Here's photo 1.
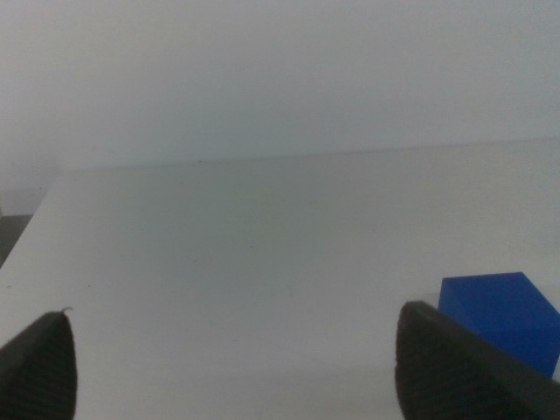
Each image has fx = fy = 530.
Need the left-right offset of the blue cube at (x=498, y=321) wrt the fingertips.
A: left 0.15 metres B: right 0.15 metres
B: right 0.15 metres
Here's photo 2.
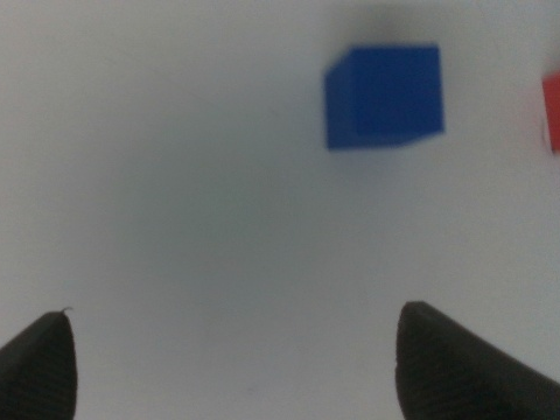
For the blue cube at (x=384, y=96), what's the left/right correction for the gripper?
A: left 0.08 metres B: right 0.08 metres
B: right 0.08 metres
